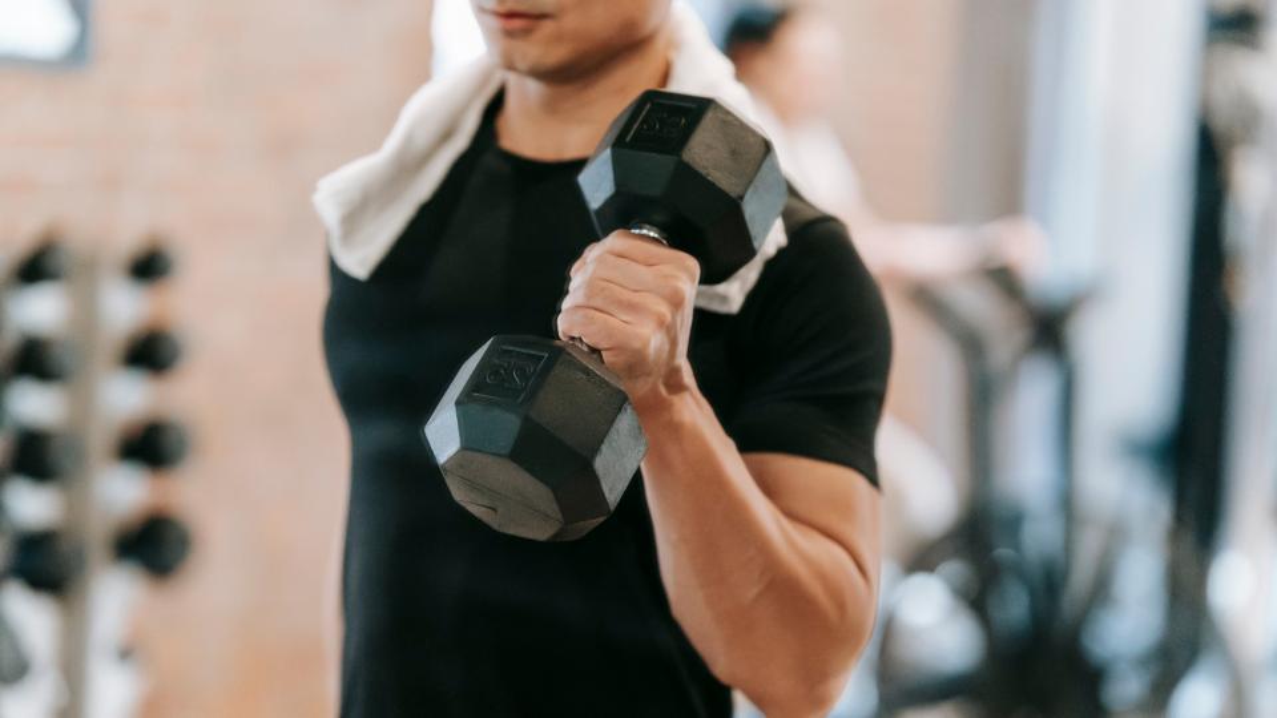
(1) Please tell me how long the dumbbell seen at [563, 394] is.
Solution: 0.9 feet
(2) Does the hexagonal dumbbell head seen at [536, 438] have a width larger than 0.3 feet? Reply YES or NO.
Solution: YES
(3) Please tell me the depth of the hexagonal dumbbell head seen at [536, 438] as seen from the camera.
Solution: 4.1 feet
